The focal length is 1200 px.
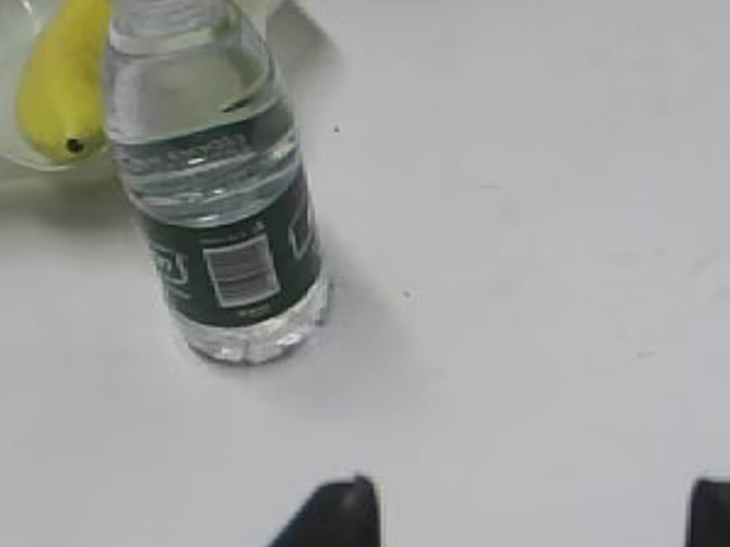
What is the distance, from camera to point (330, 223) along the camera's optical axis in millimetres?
492

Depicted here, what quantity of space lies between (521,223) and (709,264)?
3.01 inches

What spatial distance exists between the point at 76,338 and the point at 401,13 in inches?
8.84

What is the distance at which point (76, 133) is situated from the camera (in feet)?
1.500

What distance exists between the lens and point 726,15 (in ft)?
1.798

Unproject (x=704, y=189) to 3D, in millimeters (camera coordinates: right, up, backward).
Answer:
(138, 34, -476)

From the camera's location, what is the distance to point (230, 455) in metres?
0.424

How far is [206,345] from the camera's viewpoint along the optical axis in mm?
438

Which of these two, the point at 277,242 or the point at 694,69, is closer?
the point at 277,242

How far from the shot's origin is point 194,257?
397mm

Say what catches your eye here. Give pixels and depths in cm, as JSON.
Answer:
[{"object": "bottle", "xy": [211, 142], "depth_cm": 36.4}]

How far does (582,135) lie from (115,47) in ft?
0.737

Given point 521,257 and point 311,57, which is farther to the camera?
point 311,57

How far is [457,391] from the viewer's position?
0.428 meters

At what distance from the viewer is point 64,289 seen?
48.6 centimetres

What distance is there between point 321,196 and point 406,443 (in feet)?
0.426

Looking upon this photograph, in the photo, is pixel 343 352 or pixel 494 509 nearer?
pixel 494 509

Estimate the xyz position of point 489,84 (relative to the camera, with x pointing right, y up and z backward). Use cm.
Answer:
(5.6, 8.5, -53.6)
